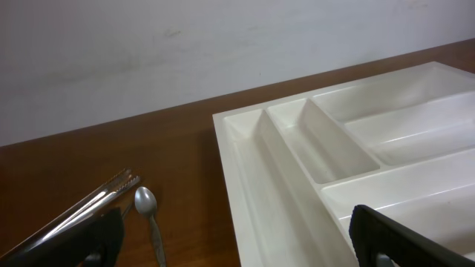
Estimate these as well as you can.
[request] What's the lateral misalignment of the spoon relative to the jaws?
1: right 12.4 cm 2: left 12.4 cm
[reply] 2: left 12.4 cm
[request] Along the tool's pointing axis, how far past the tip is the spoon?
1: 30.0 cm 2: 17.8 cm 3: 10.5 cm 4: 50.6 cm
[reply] 2: 17.8 cm
